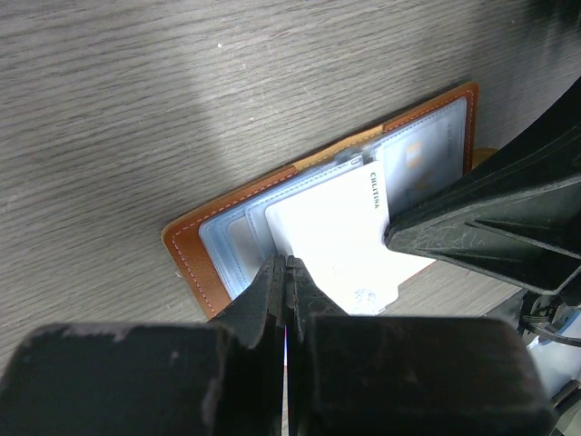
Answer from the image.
How far should I advance the hand so its fingertips are level with the thin whitish credit card seen at x=331, y=224 (cm)? Just the number. 1.6
If the gripper were to line up with the thin whitish credit card seen at x=331, y=224, would it shift left or right? right
Should the end effector go left or right so it's aligned with the card holder seen at x=182, y=240? left
Estimate the camera's range to the card holder seen at x=182, y=240. Measure in cm. Just the number. 13.0
